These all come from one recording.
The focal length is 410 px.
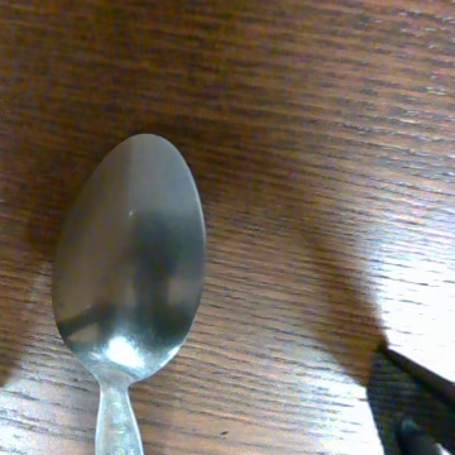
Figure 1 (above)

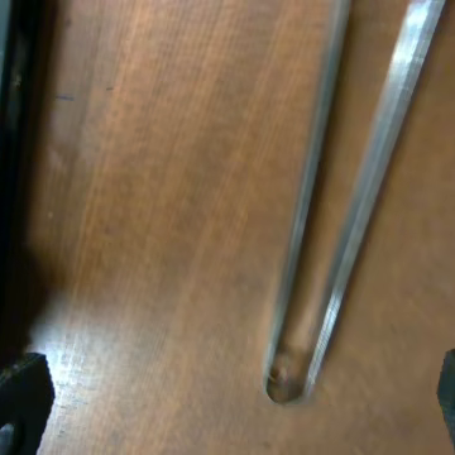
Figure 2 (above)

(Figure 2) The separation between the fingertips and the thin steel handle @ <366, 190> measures 10.8 cm.
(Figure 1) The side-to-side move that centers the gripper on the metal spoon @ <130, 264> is 0.8 cm left.
